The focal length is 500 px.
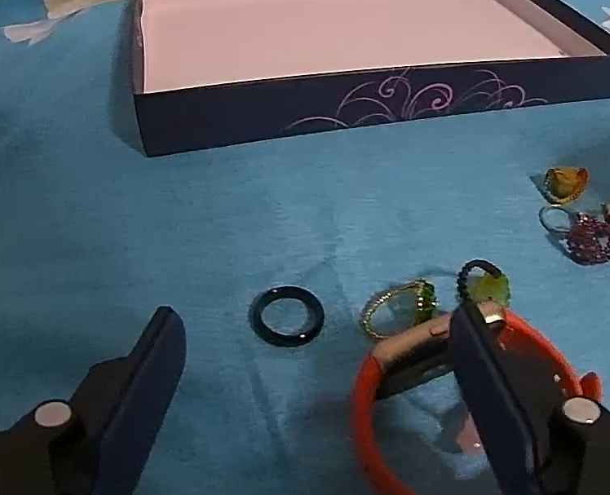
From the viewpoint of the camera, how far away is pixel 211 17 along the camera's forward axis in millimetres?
313

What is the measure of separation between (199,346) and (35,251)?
78 mm

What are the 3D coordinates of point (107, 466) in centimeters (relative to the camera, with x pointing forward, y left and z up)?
(7.3, 3.2, -3.7)

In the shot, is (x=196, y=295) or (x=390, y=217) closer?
(x=196, y=295)

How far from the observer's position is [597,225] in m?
0.185

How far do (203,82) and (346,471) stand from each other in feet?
0.680

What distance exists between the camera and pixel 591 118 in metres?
0.250

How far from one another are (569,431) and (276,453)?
81 millimetres

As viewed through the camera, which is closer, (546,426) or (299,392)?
(546,426)

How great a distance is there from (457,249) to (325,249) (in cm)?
4.9

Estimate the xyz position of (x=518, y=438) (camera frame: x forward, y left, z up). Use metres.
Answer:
(0.075, -0.035, -0.033)

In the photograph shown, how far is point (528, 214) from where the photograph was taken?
19.6 centimetres

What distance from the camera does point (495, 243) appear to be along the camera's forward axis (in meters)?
0.185

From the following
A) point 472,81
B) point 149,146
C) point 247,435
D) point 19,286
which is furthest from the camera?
point 472,81

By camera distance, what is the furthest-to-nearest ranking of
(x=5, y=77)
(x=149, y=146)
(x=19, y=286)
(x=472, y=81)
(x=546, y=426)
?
1. (x=5, y=77)
2. (x=472, y=81)
3. (x=149, y=146)
4. (x=19, y=286)
5. (x=546, y=426)

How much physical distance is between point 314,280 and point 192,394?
57mm

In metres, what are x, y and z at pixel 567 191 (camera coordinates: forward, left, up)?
(0.198, -0.115, 0.022)

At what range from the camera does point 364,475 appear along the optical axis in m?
0.126

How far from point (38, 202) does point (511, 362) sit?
0.186 metres

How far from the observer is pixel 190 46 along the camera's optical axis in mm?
285

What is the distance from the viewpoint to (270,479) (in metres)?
0.124

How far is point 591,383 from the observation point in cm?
12.8

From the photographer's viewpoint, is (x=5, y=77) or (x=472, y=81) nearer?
(x=472, y=81)
